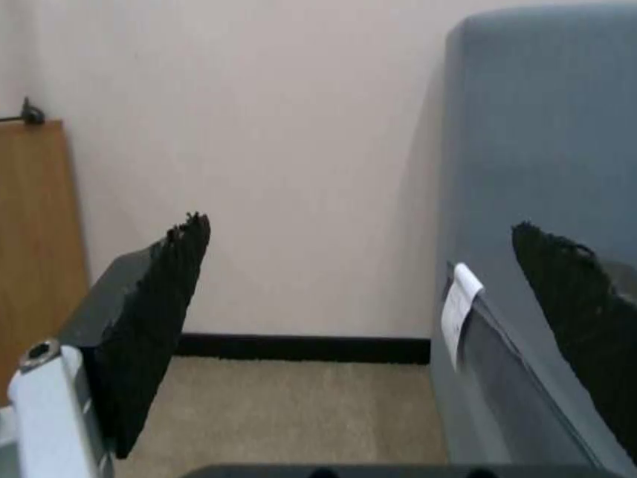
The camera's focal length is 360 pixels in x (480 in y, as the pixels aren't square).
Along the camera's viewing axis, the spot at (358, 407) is 0.770 metres out.
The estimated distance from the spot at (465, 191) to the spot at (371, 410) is 0.387 metres.
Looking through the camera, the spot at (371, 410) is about 0.761 metres away.
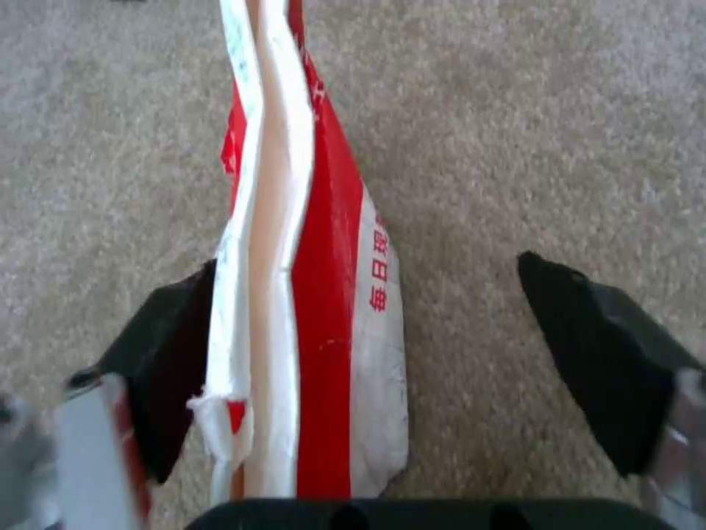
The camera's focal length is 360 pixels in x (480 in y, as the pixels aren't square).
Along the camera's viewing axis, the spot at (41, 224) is 0.191 metres out.
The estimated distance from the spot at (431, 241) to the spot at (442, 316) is 0.025 metres.
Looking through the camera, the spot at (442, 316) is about 0.140 metres away.
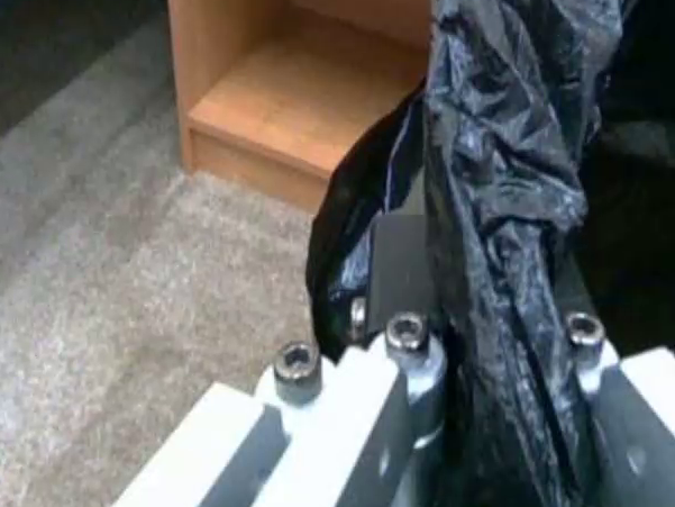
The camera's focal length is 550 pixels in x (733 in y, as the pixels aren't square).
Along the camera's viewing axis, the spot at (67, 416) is 0.534 metres out.
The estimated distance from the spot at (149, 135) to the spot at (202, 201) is 0.133 metres.
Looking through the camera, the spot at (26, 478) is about 0.499 metres away.
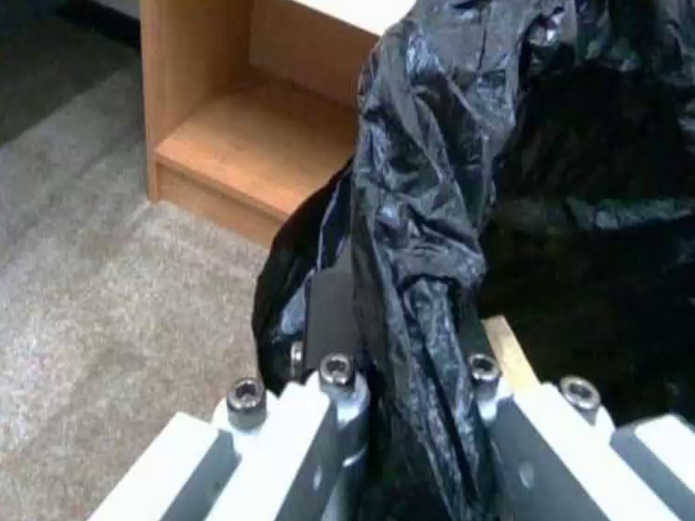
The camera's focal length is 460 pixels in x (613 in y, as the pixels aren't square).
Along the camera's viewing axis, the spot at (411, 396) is 0.091 metres out.
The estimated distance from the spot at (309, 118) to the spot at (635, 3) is 0.661 metres.
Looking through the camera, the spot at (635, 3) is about 0.146 metres away.
